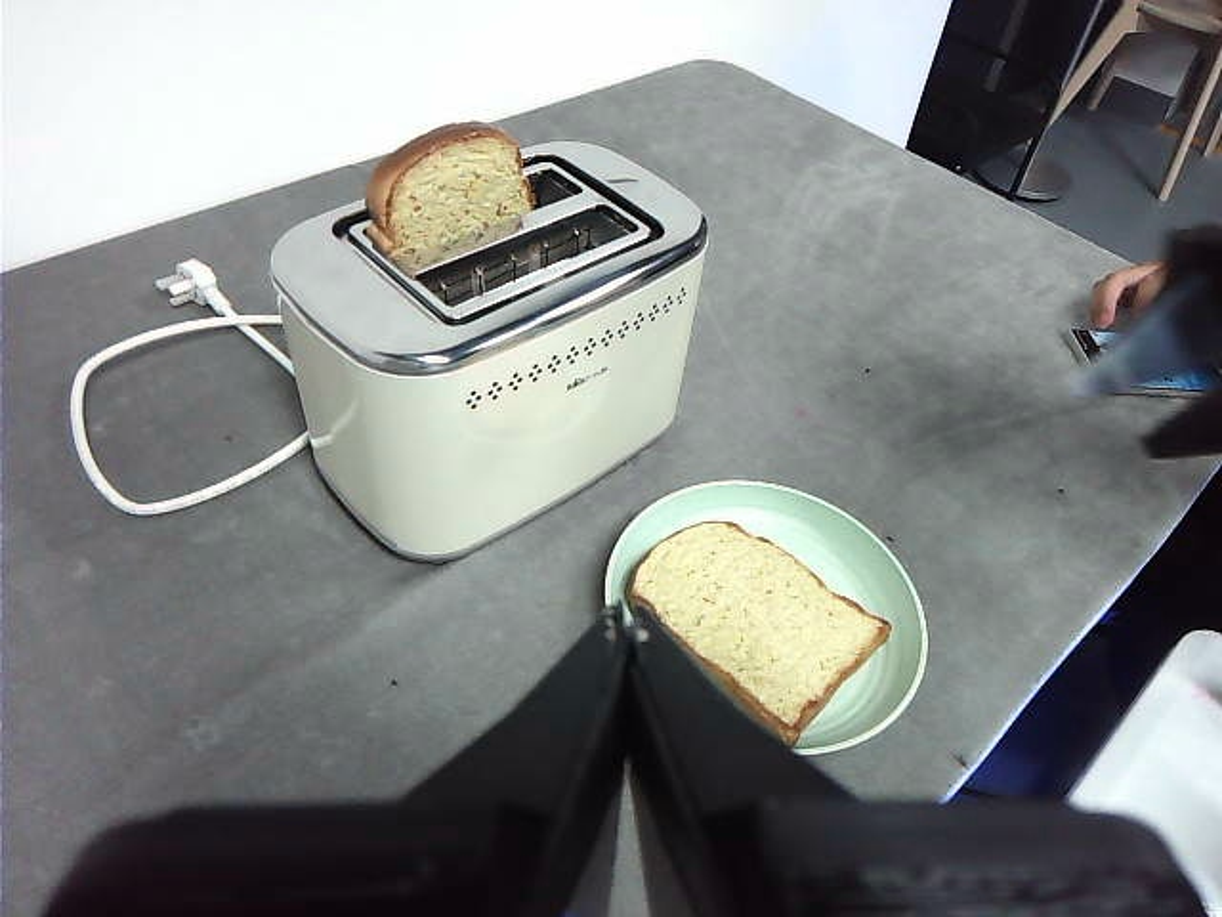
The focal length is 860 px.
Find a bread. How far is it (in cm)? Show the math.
Location: (778, 639)
Edges: (674, 536), (839, 684)
Apparent size = √((839 - 674)² + (684 - 536)²) = 222 px
Actual size ≈ 13.5 cm
Distance = focal length × actual size / apparent size = 860 × 13.5 / 222 = 52.3 cm
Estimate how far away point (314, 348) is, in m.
0.467
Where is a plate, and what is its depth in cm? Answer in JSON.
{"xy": [804, 524], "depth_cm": 60.4}
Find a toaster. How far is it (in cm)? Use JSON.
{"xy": [478, 386], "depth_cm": 45.4}
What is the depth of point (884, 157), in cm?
101.1
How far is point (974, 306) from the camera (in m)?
0.817
